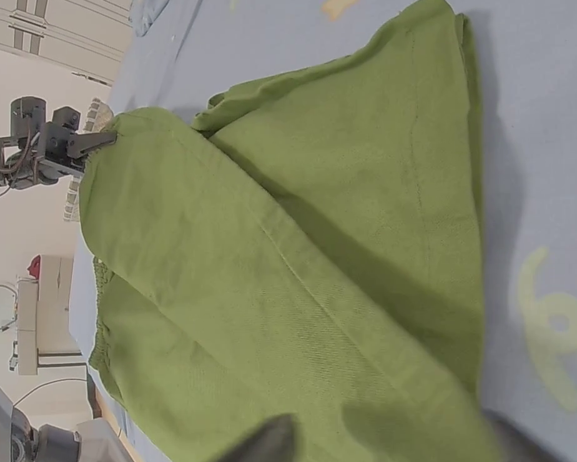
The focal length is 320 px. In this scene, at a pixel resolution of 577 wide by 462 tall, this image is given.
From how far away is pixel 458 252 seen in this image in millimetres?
100

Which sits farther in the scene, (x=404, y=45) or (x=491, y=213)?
(x=404, y=45)

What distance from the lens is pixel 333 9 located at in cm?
20.0

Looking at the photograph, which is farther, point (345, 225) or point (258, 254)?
point (258, 254)

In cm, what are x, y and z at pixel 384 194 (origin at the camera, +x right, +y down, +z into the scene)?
(3.9, -1.6, 12.8)

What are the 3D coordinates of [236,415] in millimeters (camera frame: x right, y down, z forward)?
(-37, 114, 189)

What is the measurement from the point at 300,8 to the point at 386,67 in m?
0.141

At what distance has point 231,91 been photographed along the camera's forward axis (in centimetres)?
23.4

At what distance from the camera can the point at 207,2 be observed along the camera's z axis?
0.445 meters

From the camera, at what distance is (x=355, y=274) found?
13.4 centimetres

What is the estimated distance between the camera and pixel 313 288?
13.8cm

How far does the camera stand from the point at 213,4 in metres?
0.415

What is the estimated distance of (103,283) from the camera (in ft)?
1.345

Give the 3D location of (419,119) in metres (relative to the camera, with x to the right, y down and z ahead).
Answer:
(0.051, -0.046, 0.119)

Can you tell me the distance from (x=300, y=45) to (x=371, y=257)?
171 millimetres

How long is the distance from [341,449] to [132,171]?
1.052 ft

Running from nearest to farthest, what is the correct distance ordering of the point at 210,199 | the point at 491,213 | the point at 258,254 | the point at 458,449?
1. the point at 458,449
2. the point at 491,213
3. the point at 258,254
4. the point at 210,199

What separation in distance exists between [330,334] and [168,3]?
95.4cm

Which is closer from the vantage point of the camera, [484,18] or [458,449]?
[458,449]

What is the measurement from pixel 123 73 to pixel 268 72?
40.08 inches

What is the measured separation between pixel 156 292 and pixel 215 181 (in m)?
0.104

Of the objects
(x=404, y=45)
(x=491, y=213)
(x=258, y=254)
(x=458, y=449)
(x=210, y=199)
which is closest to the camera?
(x=458, y=449)

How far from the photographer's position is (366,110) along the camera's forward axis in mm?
143
